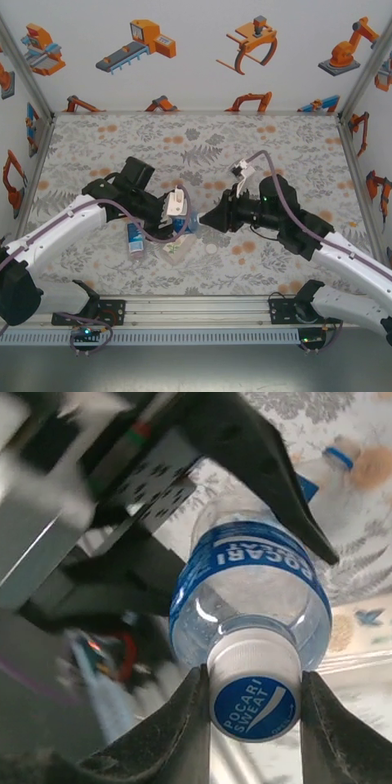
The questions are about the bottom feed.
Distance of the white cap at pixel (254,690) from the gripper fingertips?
0.016m
